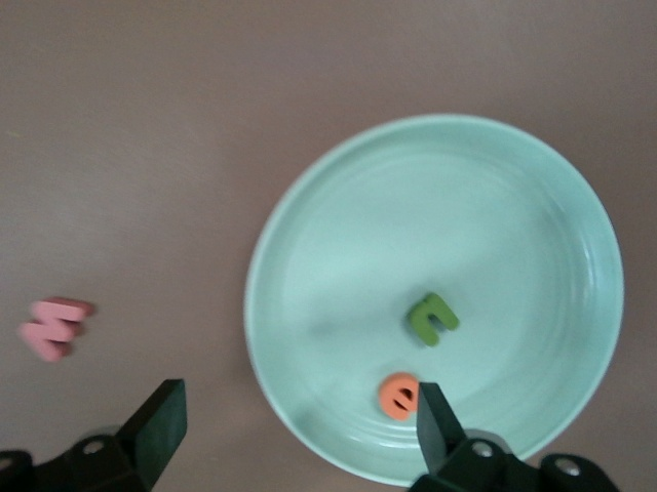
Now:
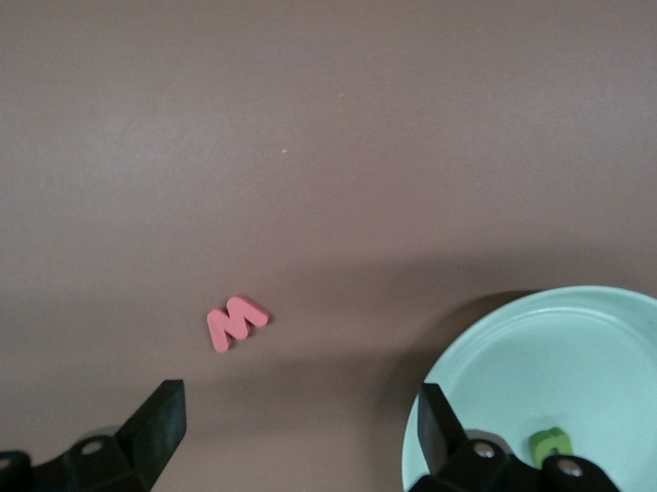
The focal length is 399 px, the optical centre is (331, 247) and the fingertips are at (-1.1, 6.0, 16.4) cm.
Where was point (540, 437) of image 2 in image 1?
[413, 308]
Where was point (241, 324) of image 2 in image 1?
[61, 327]
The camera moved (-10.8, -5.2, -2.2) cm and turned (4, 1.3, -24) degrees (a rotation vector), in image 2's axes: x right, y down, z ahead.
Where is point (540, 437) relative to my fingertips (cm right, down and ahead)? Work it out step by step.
Match in image 1: (413, 308)
Lens distortion: small
With the camera's turn undone = (413, 308) rotated by (-4, -1.3, 24) degrees = (367, 363)
Parallax in x = 367 - 540 = -173 px
Pixels from centre = 367 - 331 = 36 px
Depth = (focal length * move right - pixels from centre * move ahead) / parallax = (399 * (-10.8) - 36 * (-2.2)) / (-173) = (-4309.2 - (-79.2)) / (-173) = -4230 / (-173) = 24.5 cm
Right of the camera ~ 13.0 cm
Down from the camera ~ 11.8 cm
From the fingertips = (right, down, depth) - fingertips = (13.0, 11.8, 24.5) - (-1.1, 6.0, 16.4) = (14.1, 5.8, 8.1) cm
Is that point where the fingertips would close? no
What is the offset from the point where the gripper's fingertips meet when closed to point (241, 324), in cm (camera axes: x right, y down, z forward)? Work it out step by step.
Match in image 1: (61, 327)
Lens distortion: small
With the camera's turn undone = (61, 327) rotated by (-4, -1.3, 24) degrees = (31, 235)
Parallax in x = 31 - 241 = -210 px
Pixels from centre = 31 - 331 = -300 px
Depth = (focal length * move right - pixels from centre * move ahead) / parallax = (399 * (-10.8) - (-300) * (-2.2)) / (-210) = (-4309.2 - 660) / (-210) = -4969.2 / (-210) = 23.7 cm
Right of the camera = (x - centre x) * depth / focal length = (241 - 331) * 23.7 / 399 = -5.3 cm
Down from the camera = (y - centre y) * depth / focal length = (324 - 247) * 23.7 / 399 = 4.6 cm
From the fingertips = (right, down, depth) - fingertips = (-5.3, 4.6, 23.7) - (-1.1, 6.0, 16.4) = (-4.2, -1.4, 7.3) cm
Is that point where the fingertips would close? no
